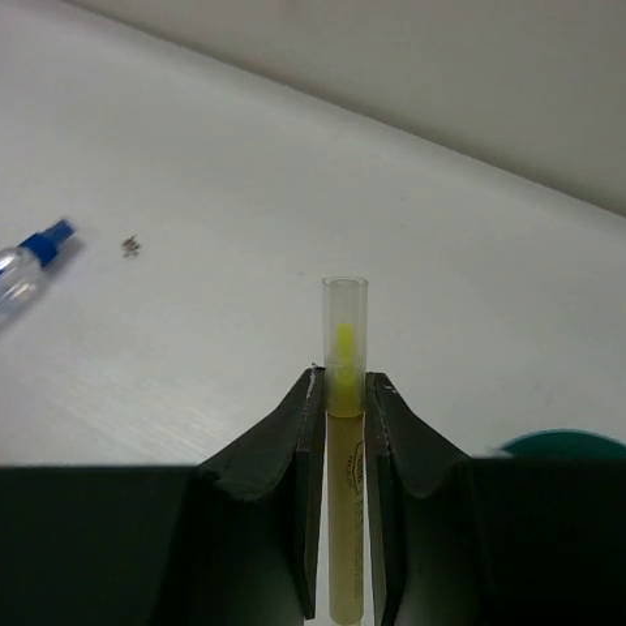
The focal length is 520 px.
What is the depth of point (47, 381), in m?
0.35
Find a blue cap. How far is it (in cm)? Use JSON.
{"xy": [44, 241], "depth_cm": 38.3}
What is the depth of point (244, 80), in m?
0.55
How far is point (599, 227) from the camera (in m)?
0.49
